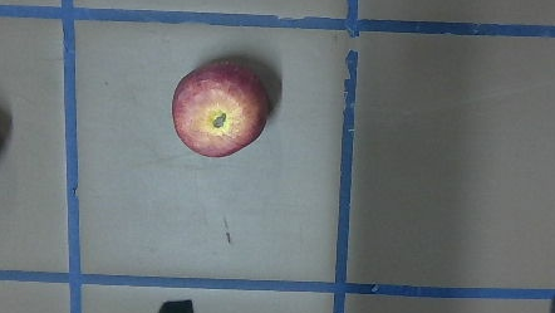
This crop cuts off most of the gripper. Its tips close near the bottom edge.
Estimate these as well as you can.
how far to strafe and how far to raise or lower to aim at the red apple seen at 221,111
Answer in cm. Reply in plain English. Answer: The lateral and vertical move bringing the gripper in line with the red apple seen at 221,111 is 9.2 cm to the left and 1.8 cm up.
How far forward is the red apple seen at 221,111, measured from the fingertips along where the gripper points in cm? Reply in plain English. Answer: Along the tool axis, the red apple seen at 221,111 sits beyond the tool tip by 28.3 cm.
